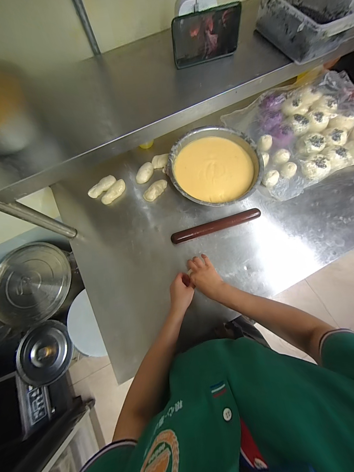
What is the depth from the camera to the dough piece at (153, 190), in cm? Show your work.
Opposite edges: (145, 200), (165, 180)
Actual size parallel to the image plane ≈ 10.9 cm
Size in the image = √((165 − 145)² + (200 − 180)²) = 28 px
Focal length ≈ 170 px
Distance = focal length × actual size ÷ size in the image = 170 × 10.9 ÷ 28 = 66.2 cm
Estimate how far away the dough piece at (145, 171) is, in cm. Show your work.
Opposite edges: (150, 162), (139, 184)
Actual size parallel to the image plane ≈ 9.6 cm
Size in the image = √((150 − 139)² + (184 − 162)²) = 25 px
Distance = focal length × actual size ÷ size in the image = 170 × 9.6 ÷ 25 = 65.3 cm
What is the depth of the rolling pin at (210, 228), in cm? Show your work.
Opposite edges: (170, 240), (260, 211)
Actual size parallel to the image plane ≈ 33.1 cm
Size in the image = √((260 − 170)² + (240 − 211)²) = 95 px
Distance = focal length × actual size ÷ size in the image = 170 × 33.1 ÷ 95 = 59.2 cm
